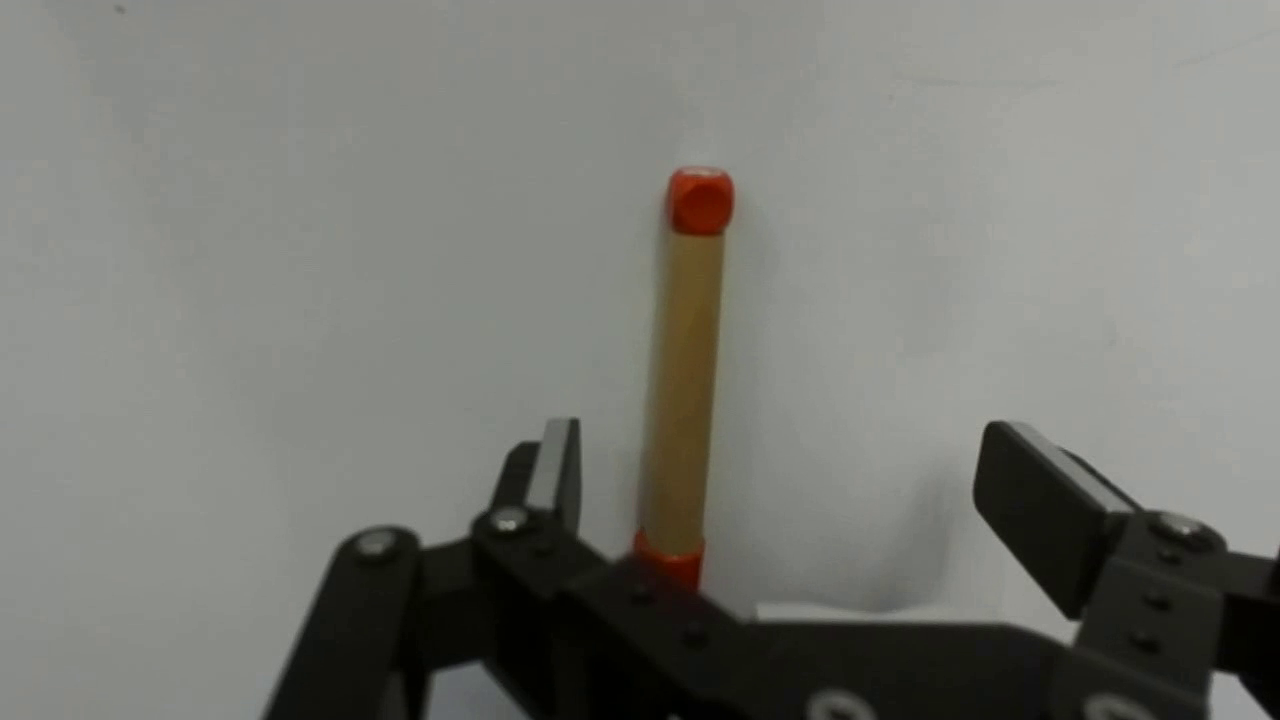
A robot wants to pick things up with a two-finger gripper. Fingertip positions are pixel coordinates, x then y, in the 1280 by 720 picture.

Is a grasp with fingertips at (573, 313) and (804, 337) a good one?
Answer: Yes

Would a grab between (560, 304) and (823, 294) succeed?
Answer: Yes

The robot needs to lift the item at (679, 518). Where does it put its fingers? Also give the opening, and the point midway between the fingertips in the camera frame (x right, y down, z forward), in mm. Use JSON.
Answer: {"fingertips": [[633, 333], [747, 334]], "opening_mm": 25, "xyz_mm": [11, -6, 158]}

